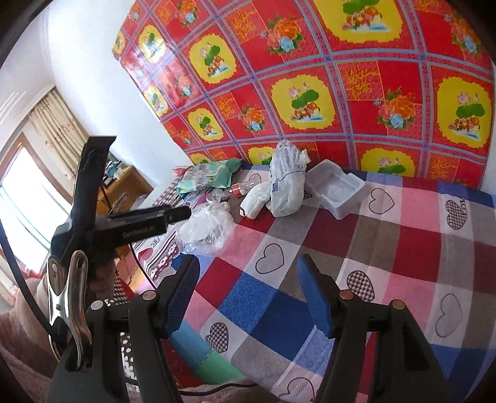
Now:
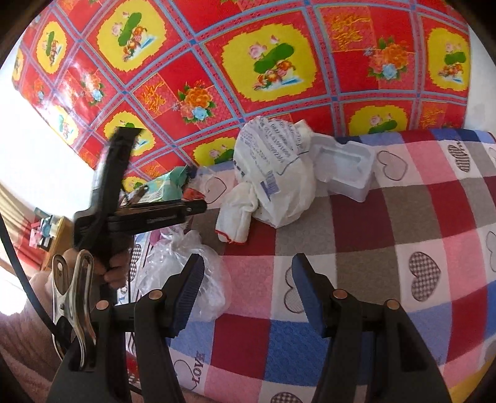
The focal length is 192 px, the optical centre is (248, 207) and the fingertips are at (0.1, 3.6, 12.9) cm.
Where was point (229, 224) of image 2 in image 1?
[247, 204]
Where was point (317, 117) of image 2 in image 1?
[335, 149]
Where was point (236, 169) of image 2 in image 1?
[269, 171]
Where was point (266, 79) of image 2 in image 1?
[299, 113]
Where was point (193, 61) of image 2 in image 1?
[253, 90]
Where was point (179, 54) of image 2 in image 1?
[244, 83]
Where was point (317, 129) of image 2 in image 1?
[335, 158]
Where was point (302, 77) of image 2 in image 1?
[324, 116]
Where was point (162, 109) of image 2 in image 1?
[230, 115]
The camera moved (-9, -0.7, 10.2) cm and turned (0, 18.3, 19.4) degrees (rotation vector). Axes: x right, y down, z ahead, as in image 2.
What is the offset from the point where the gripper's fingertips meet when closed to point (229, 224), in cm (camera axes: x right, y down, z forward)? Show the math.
Same point in image 1: (247, 204)
Lens distortion: small
Corrected for the turn = (247, 204) rotated by (0, -18.3, -19.4) degrees = (184, 215)
Shift in x = 184 - 229 = -45 px
Pixels from centre = 184 - 248 = -64 px
Depth = (focal length * move right - pixels from centre * move ahead) / shift = (192 * (-9) - (-64) * 10.2) / (-45) = (-1728 - (-652.8)) / (-45) = -1075.2 / (-45) = 23.9 cm
Right of the camera = (x - centre x) * depth / focal length = (229 - 248) * 23.9 / 192 = -2.4 cm
Down from the camera = (y - centre y) * depth / focal length = (224 - 207) * 23.9 / 192 = 2.1 cm
From the fingertips = (right, down, depth) - fingertips = (-2.4, 2.1, 23.9) - (0.1, 3.6, 12.9) = (-2.5, -1.5, 11.0) cm
Between the fingers? no
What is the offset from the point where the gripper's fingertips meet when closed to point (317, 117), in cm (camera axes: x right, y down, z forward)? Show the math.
Same point in image 1: (335, 149)
Lens distortion: large, but it has little effect on this depth
Corrected for the turn = (335, 149) rotated by (0, -18.3, -19.4) degrees = (248, 139)
Shift in x = 248 - 317 = -69 px
Pixels from centre = 248 - 248 = 0 px
Depth = (focal length * move right - pixels from centre * move ahead) / shift = (192 * (-9) - 0 * 10.2) / (-69) = (-1728 - 0) / (-69) = -1728 / (-69) = 25.0 cm
Right of the camera ~ 10.4 cm
Down from the camera ~ -13.5 cm
From the fingertips = (right, down, depth) - fingertips = (10.4, -13.5, 25.0) - (0.1, 3.6, 12.9) = (10.3, -17.1, 12.1) cm
Between the fingers? no
